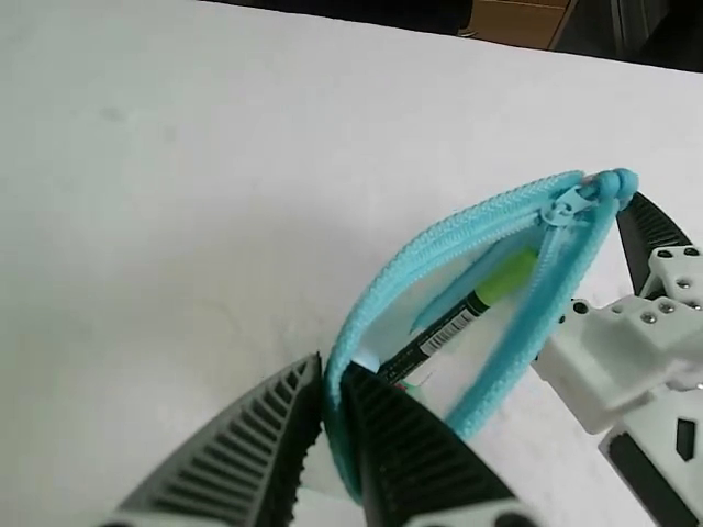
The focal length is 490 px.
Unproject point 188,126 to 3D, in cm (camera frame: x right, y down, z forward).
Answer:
(-13.4, -11.4, 40.9)

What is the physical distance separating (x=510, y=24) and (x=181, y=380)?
945 millimetres

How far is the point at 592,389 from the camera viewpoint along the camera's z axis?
18.2 centimetres

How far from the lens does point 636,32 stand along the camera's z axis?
4.244 feet

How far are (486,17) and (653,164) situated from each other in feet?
2.286

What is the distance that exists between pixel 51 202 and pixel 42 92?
11.2 cm

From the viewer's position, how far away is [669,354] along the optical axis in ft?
0.558

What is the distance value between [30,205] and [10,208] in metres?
0.015

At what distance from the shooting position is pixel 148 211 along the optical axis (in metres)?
0.377

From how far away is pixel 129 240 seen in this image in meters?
0.367

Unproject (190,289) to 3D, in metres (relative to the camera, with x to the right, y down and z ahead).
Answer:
(-0.114, 0.017, 0.353)

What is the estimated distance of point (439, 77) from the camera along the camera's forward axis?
17.06 inches

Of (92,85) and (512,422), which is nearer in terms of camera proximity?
(512,422)

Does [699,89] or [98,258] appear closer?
[98,258]

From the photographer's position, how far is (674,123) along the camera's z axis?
16.42 inches

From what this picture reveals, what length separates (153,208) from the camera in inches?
14.91

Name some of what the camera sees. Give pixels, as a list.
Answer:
- pouch (461, 225)

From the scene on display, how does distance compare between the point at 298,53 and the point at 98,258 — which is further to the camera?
the point at 298,53
